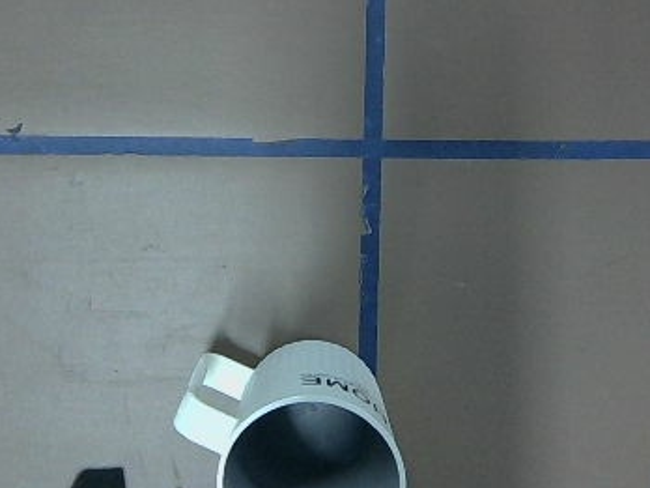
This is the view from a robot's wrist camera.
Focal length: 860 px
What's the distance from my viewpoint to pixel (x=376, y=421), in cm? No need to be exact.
39
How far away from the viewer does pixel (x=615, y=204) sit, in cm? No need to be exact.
46
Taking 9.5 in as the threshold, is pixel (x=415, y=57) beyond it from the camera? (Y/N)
Y
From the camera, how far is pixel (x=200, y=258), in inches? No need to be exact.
18
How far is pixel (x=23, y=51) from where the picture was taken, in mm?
443
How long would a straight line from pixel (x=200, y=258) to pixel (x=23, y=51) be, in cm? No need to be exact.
14
